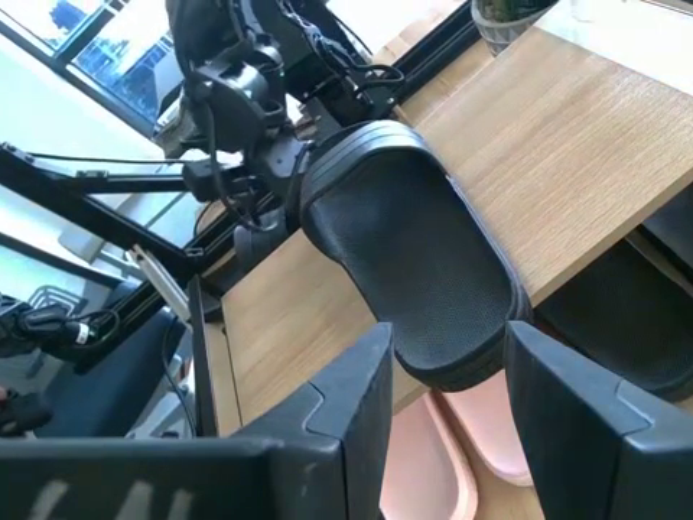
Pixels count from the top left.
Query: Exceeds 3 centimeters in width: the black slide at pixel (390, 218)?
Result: Yes.
